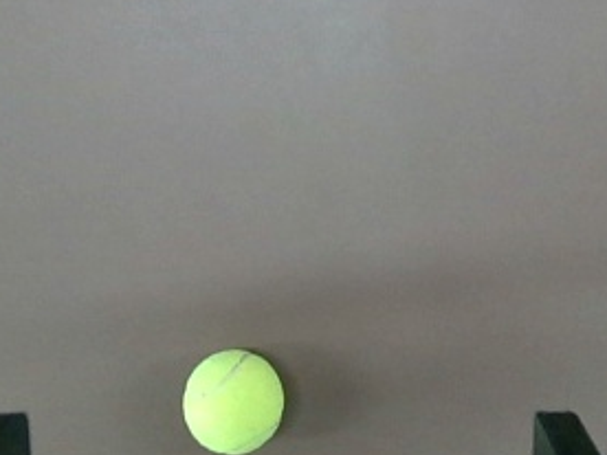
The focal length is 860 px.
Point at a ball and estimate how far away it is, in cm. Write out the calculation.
Position in the image: (234, 403)
Edge pixels: (183, 403), (284, 403)
Apparent size = 284 - 183 = 101 px
Physical size ~ 6.7 cm
Depth = focal length * physical size / apparent size = 860 * 6.7 / 101 = 57.0 cm
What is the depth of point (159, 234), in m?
0.59
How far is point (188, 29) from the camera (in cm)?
58.3
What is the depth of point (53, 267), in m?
0.59
